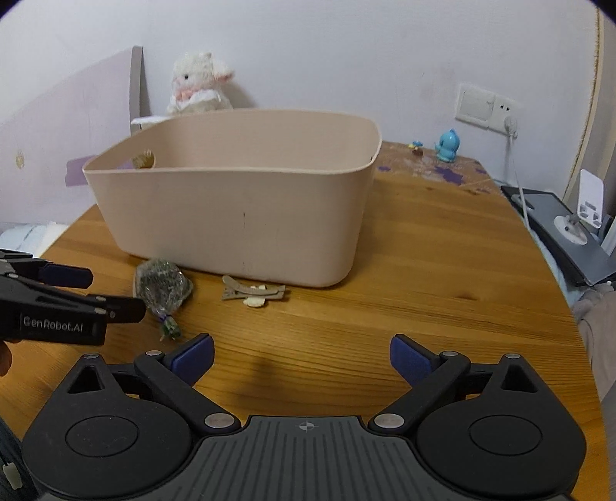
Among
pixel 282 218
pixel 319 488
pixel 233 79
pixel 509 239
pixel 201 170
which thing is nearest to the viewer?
pixel 319 488

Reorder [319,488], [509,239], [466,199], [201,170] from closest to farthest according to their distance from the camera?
1. [319,488]
2. [201,170]
3. [509,239]
4. [466,199]

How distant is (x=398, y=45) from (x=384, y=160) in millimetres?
273

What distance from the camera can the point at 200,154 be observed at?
1.246ft

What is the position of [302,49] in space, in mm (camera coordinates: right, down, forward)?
(-7, -478, 489)

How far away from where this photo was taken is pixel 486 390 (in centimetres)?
6.3

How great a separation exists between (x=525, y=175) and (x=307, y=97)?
0.584 m

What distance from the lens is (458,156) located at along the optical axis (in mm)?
569

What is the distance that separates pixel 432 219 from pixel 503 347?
7.87 inches

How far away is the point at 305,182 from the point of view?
0.176 metres

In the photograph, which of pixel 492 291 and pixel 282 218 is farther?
pixel 492 291

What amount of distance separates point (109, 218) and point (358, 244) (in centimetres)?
27.0

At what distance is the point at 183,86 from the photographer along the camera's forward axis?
478 millimetres

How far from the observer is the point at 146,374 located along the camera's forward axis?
0.072 meters

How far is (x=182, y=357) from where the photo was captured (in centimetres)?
9.8

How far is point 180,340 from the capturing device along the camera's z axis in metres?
0.217

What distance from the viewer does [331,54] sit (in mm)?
488

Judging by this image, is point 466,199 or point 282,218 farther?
point 466,199

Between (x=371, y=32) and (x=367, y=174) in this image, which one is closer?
(x=367, y=174)

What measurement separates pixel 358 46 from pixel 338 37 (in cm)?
4.5

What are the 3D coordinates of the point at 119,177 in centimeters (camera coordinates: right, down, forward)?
(-15.6, -7.8, 19.4)

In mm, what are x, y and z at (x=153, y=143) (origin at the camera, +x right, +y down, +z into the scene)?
(-211, -176, 330)

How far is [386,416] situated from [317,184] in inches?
5.77
